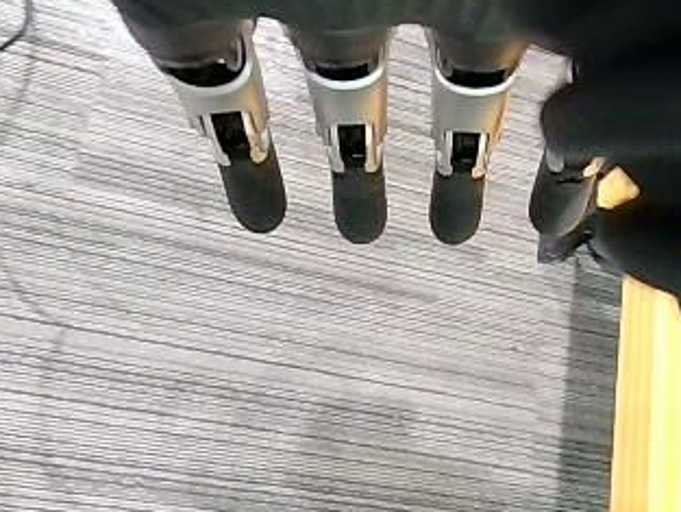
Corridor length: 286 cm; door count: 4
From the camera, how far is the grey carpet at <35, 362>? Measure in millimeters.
583 mm
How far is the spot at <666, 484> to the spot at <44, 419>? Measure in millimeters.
487 mm
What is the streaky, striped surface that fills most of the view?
A grey carpeted floor
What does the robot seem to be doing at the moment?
Hovering its open hand, no clear task
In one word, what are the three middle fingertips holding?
Nothing
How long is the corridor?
286 cm
